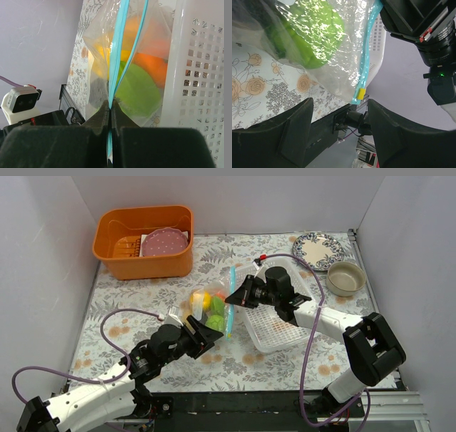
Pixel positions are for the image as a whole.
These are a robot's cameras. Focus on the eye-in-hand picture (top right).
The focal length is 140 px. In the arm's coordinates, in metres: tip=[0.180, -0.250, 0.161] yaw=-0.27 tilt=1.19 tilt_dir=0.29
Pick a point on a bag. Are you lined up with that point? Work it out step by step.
Bag: at (337, 66)
Spot straight below the gripper: (256, 82)
Offset right in the picture ≈ 0.005 m
Offset up in the picture ≈ 0.037 m
Picture right, in the arm's axes = (cos(yaw), sin(yaw)) = (cos(-0.27), sin(-0.27)) = (0.964, -0.267)
Picture up, in the arm's axes = (-sin(yaw), cos(yaw)) = (0.267, 0.964)
Move = offset right × picture right + offset up × picture up = 0.005 × (0.964, -0.267) + 0.037 × (0.267, 0.964) = (0.015, 0.034) m
Target = tip + move = (0.180, -0.250) + (0.015, 0.034) = (0.195, -0.216) m
Length of the move = √(0.015² + 0.034²) = 0.037 m
Lined up (within 0.02 m)? 0.037 ≥ 0.02, so no
